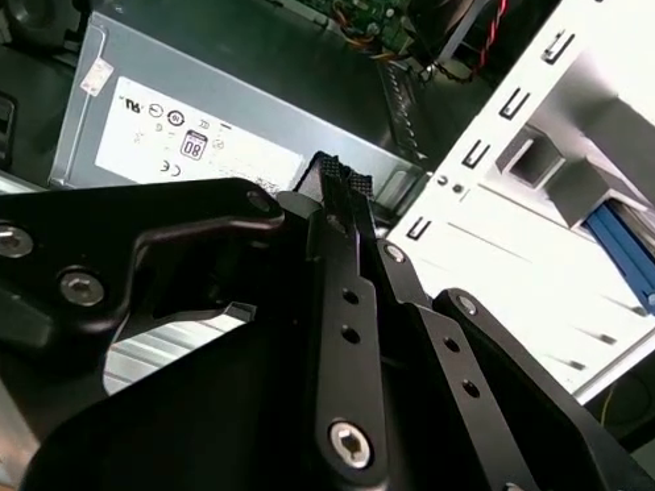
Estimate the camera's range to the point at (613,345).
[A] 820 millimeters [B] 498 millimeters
[B] 498 millimeters

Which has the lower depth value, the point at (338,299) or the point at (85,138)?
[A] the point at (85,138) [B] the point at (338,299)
[B] the point at (338,299)

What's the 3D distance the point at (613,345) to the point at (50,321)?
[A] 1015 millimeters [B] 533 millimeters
[B] 533 millimeters

